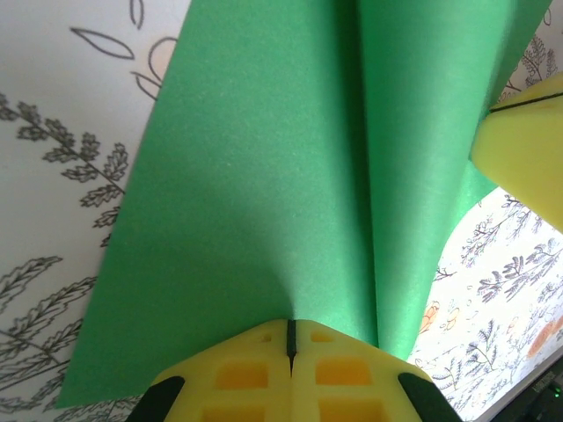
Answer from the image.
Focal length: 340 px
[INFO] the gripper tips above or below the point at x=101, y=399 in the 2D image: Above
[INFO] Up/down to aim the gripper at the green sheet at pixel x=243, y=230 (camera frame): Up
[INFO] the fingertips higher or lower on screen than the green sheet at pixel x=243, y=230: Lower
